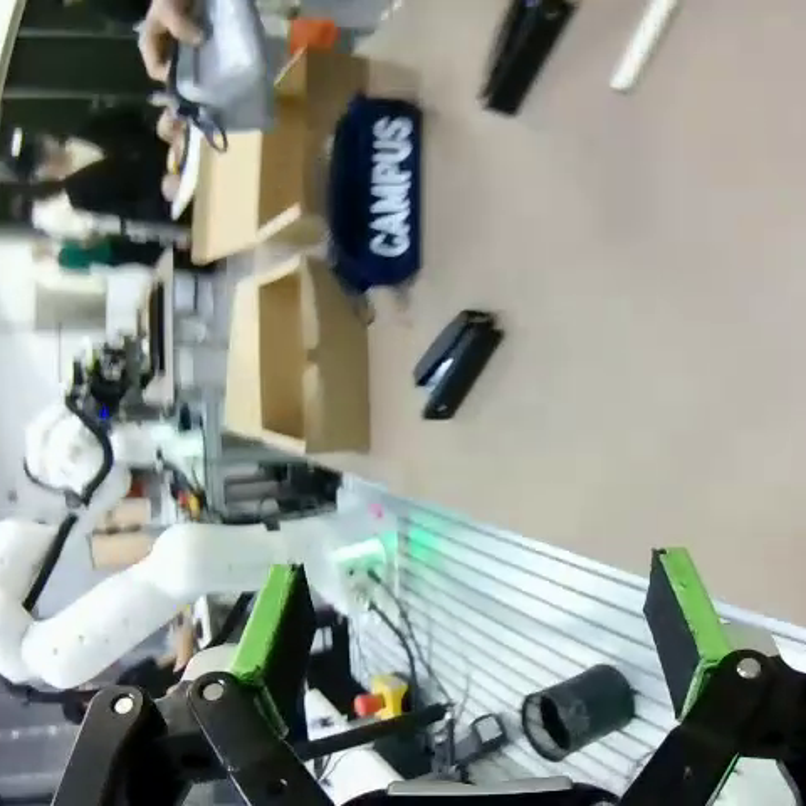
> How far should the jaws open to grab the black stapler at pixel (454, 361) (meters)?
0.051 meters.
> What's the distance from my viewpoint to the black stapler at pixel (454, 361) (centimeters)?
53.9 centimeters.
